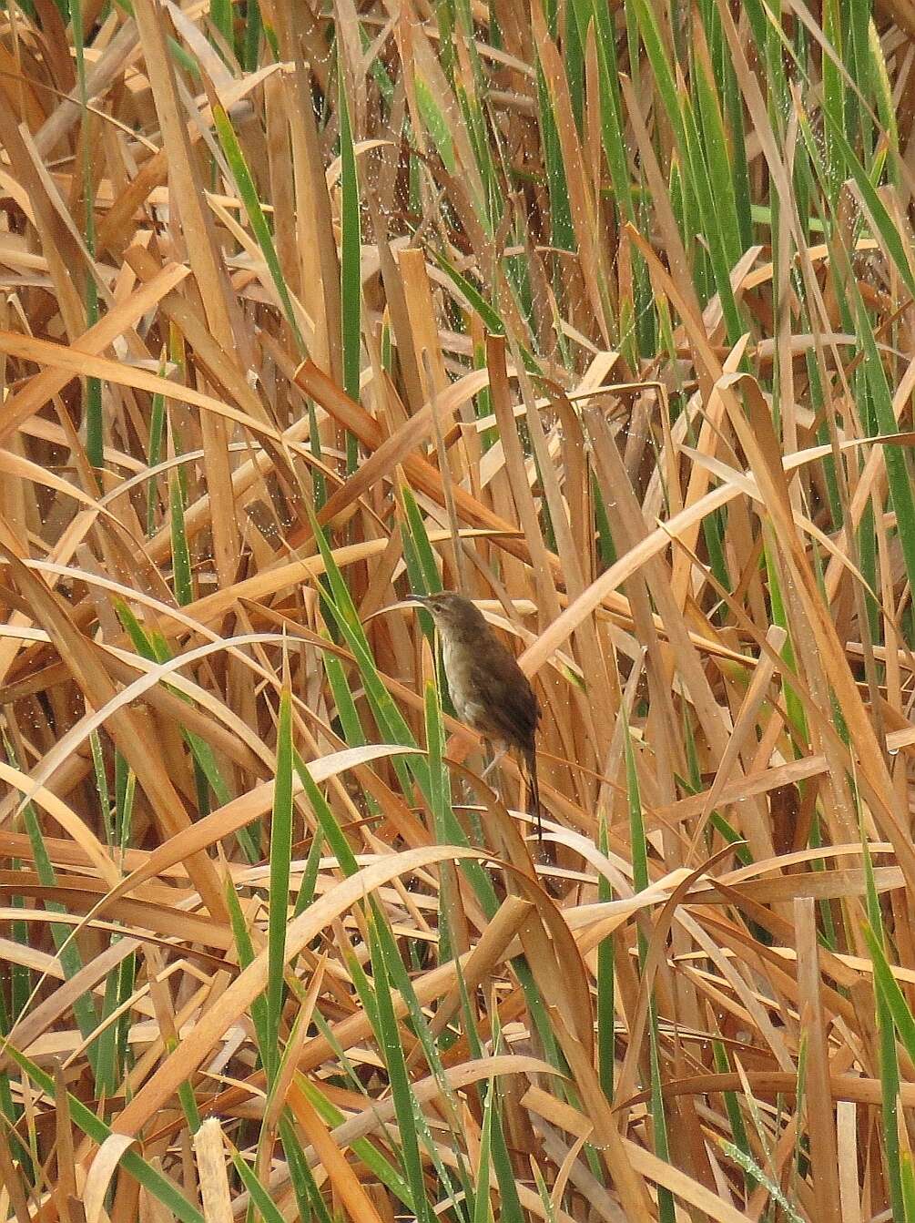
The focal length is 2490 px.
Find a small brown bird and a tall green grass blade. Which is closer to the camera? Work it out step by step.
Small brown bird: pixel (486, 684), depth: about 159.6 cm
Tall green grass blade: pixel (278, 883), depth: about 118.5 cm
Comparison: 118.5 < 159.6
Closer to the camera: tall green grass blade
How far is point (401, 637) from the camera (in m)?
1.596
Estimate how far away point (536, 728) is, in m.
1.561
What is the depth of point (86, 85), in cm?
180.6
